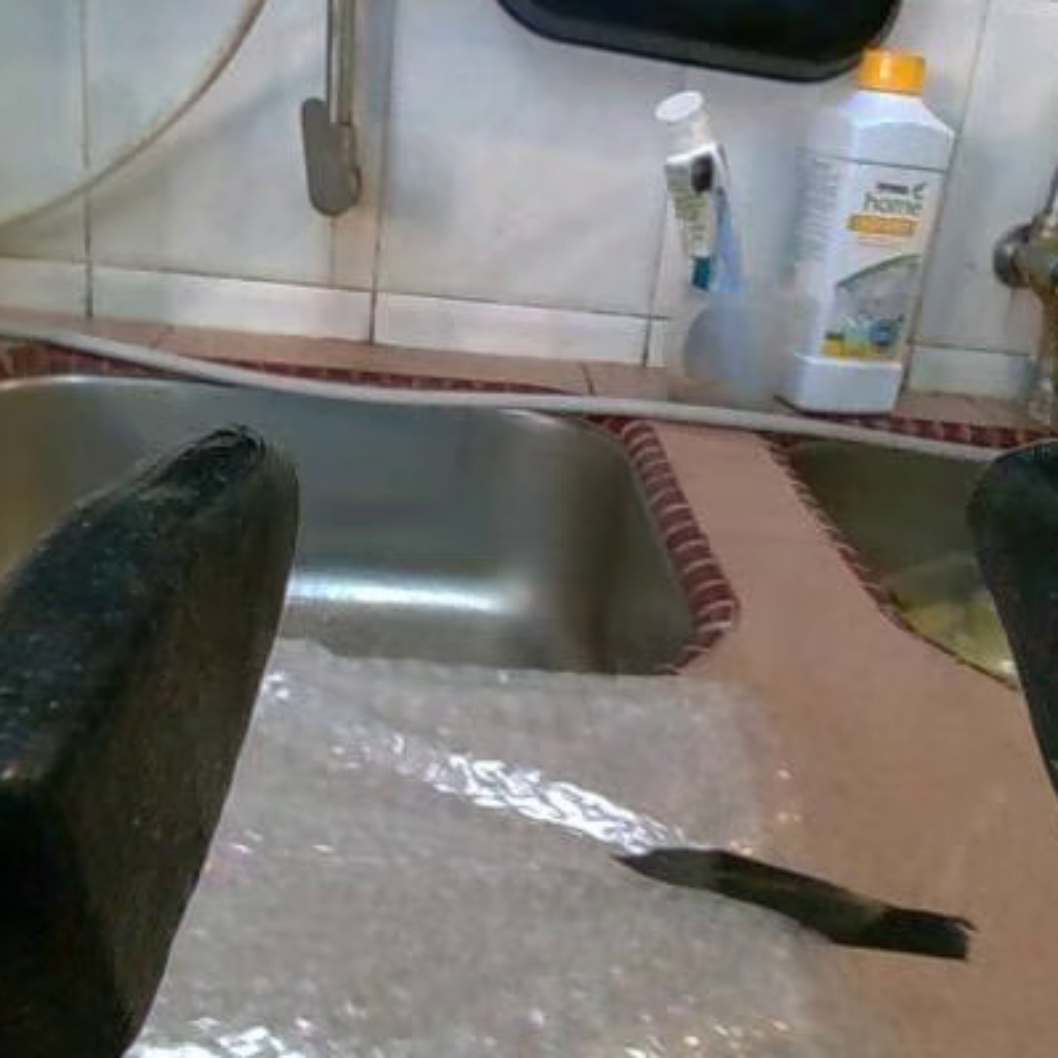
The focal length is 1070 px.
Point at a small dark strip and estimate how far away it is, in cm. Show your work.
Pixel: (796, 897)
Opposite edges: (633, 853), (970, 951)
Span in the image = sqrt((970 - 633)^2 + (951 - 853)^2) = 351 px
Actual span ≈ 8.9 cm
Depth = focal length * actual span / span in the image = 1070 * 8.9 / 351 = 27.1 cm
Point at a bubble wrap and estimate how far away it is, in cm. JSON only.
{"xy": [304, 844], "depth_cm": 25.4}
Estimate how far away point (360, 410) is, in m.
0.651
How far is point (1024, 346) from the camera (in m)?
0.755
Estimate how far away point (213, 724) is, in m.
0.080
